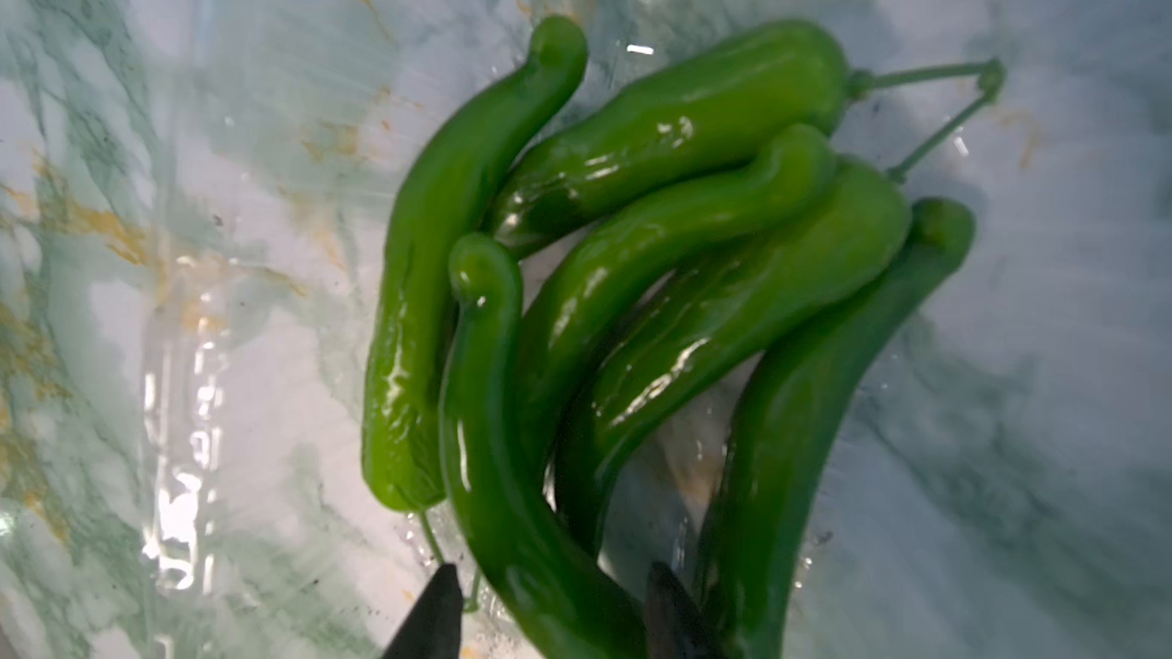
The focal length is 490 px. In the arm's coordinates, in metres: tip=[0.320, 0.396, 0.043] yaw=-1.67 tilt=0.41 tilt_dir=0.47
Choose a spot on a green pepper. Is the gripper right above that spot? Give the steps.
Green pepper: at (573, 609)
Spot straight below the gripper: (537, 593)
Gap right in the picture ≈ 0.008 m
Gap up in the picture ≈ 0.002 m
Picture right, in the arm's axes = (cos(yaw), sin(yaw)) = (cos(-1.67), sin(-1.67)) = (-0.099, -0.995)
Picture up, in the arm's axes = (-sin(yaw), cos(yaw)) = (0.995, -0.099)
Move = gap right × picture right + gap up × picture up = 0.008 × (-0.099, -0.995) + 0.002 × (0.995, -0.099) = (0.001, -0.008) m
New position = tip + move = (0.320, 0.396) + (0.001, -0.008) = (0.321, 0.388) m
Length of the move = √(0.001² + (-0.008)²) = 0.008 m
Lined up (within 0.02 m)? 0.008 < 0.02, so yes
